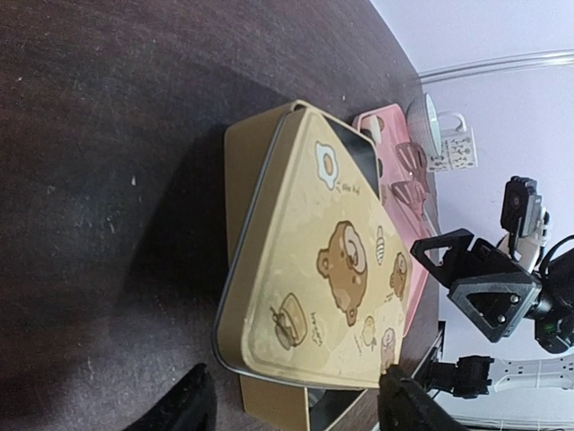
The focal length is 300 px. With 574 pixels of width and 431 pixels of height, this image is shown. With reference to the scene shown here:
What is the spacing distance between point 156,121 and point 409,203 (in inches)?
14.68

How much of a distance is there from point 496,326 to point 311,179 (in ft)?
0.713

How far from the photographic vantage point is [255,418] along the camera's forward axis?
0.570 feet

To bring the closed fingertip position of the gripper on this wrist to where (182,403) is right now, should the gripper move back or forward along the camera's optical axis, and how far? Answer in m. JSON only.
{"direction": "back", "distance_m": 0.026}

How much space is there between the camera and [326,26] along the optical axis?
294 mm

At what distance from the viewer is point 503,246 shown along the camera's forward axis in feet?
0.859

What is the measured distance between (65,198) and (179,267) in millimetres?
65

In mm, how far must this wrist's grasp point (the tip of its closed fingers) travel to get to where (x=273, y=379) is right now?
15

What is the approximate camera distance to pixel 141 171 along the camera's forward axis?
12.8cm

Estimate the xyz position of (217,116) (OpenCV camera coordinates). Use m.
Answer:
(-0.046, -0.064, 0.167)

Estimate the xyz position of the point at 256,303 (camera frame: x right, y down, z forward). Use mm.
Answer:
(-12, 25, 92)

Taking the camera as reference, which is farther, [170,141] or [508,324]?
[508,324]

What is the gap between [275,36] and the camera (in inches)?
8.50

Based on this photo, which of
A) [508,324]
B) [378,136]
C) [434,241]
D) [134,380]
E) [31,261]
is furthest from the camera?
[378,136]

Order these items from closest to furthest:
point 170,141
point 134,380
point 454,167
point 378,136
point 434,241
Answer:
point 134,380, point 170,141, point 434,241, point 378,136, point 454,167

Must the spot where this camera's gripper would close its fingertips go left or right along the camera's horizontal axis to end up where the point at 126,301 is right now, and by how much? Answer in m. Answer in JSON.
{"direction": "left", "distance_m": 0.077}

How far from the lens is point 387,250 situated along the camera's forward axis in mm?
203

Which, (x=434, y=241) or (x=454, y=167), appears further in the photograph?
(x=454, y=167)

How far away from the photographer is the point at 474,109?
700mm

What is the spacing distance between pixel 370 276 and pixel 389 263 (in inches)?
1.49

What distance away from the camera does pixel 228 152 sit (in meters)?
0.168

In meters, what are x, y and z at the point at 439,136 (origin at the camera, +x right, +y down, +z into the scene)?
(0.266, -0.163, 0.500)

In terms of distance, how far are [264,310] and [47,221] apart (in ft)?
0.302

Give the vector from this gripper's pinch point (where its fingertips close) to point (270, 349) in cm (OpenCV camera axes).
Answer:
(-0.9, -1.1, 0.2)

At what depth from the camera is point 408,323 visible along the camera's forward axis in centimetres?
41.1

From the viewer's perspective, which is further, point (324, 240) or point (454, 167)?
point (454, 167)

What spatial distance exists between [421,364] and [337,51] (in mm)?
591
